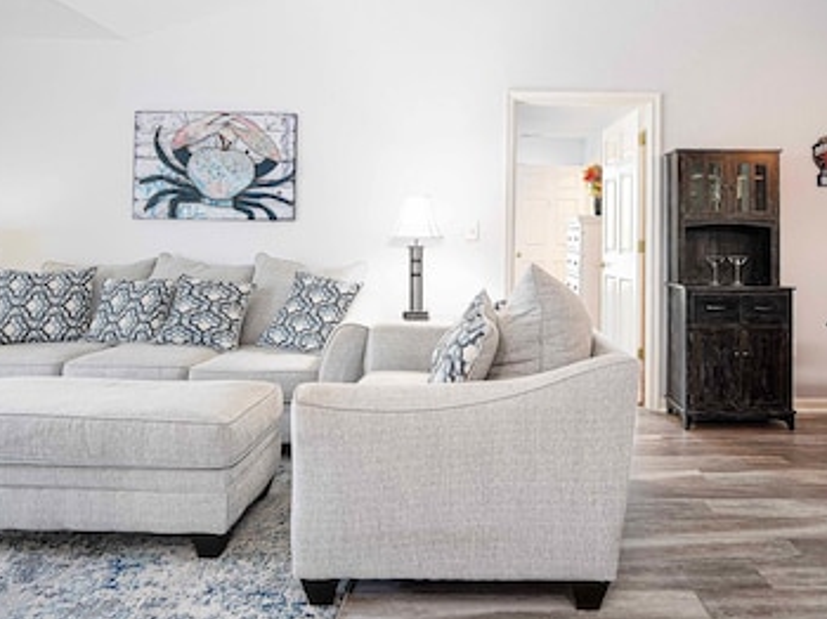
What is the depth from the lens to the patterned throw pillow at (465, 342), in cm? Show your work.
Edges: (484, 289), (447, 383)
Real span parallel to the image plane ≈ 32.5 cm
Apparent span = √((484 − 447)² + (383 − 289)²) = 101 px
Focal length ≈ 730 px
Depth = focal length × real span ÷ apparent span = 730 × 32.5 ÷ 101 = 234.9 cm
